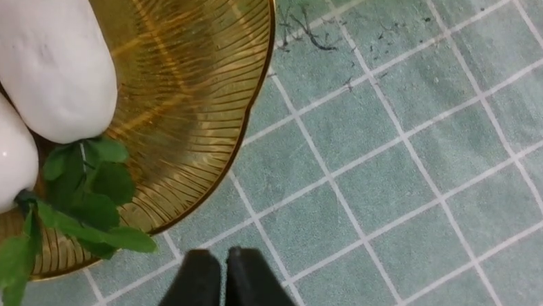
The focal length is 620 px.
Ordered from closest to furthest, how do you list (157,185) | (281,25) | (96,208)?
(96,208) < (157,185) < (281,25)

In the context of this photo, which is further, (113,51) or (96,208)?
(113,51)

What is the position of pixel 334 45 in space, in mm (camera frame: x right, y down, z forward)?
(35, -60, 355)

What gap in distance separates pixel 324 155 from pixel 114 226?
0.406 ft

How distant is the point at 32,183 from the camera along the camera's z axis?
29.6 cm

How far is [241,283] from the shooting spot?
10.0cm

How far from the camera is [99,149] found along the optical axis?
304 millimetres

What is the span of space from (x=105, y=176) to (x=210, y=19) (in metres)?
0.105

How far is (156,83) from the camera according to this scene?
34.1cm

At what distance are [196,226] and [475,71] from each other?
17.8 cm

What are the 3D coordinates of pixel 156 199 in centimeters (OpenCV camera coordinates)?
(-6.0, 2.5, 32.3)

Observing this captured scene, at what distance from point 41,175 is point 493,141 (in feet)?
0.809

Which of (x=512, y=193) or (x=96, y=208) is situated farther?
(x=512, y=193)

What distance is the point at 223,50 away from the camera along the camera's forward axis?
0.339 m

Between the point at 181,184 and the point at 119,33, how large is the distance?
0.306ft

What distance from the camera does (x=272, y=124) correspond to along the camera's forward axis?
1.145 feet

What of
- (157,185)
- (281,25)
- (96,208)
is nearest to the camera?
(96,208)

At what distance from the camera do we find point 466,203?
1.178 feet

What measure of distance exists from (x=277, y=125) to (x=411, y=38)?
0.297 ft

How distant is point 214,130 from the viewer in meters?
0.328

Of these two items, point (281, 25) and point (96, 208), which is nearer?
point (96, 208)

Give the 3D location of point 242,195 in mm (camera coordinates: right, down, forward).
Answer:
(-16, 24, 345)

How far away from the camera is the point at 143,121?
338 millimetres
